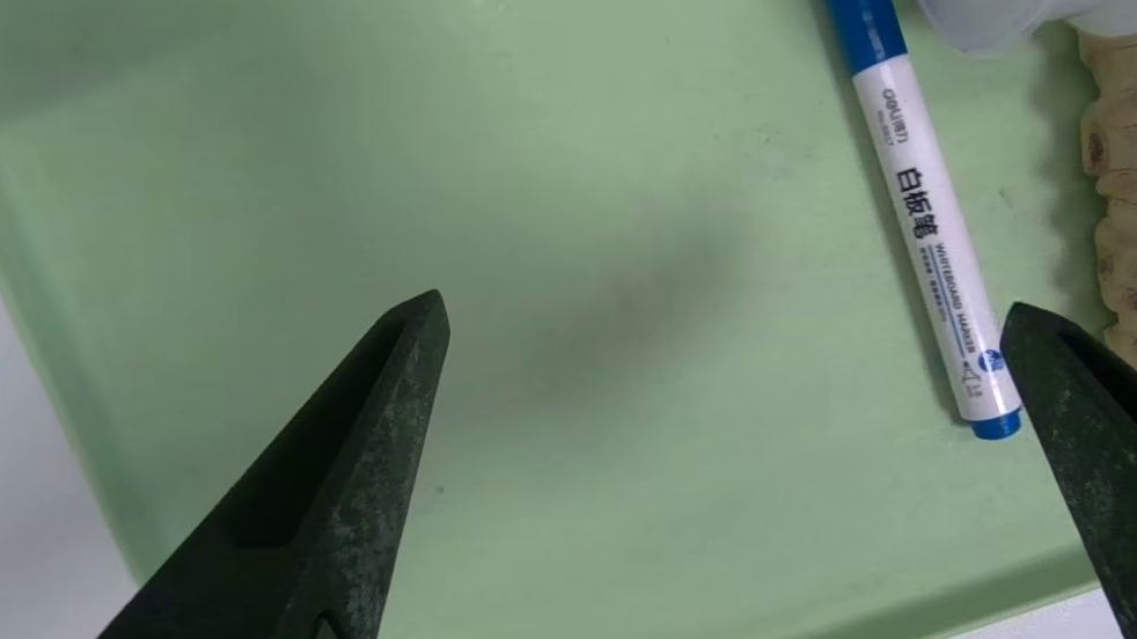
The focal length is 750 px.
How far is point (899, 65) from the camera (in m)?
0.194
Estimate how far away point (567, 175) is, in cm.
21.0
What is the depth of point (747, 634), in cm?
22.6
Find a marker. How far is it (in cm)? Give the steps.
Location: (972, 367)
Edges: (889, 188), (946, 169)
Apparent size = √((946 − 889)² + (188 − 169)²) = 60 px
Actual size ≈ 1.5 cm
Depth = focal length × actual size / apparent size = 750 × 1.5 / 60 = 18.8 cm
